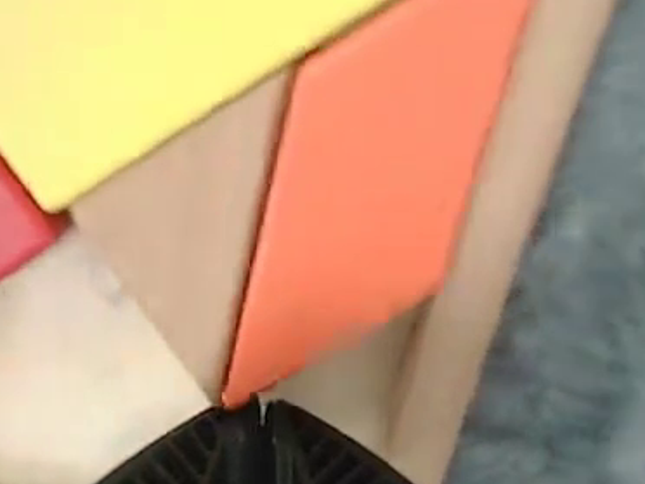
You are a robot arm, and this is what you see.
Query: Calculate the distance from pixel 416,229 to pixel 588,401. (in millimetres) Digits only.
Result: 45
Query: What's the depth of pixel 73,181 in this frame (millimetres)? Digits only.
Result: 109
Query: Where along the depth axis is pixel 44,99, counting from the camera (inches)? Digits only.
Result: 4.2
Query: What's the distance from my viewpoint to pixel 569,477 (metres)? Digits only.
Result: 0.132
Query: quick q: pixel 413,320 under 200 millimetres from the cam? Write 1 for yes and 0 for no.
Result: 1
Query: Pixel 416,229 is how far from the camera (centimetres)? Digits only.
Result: 11.2
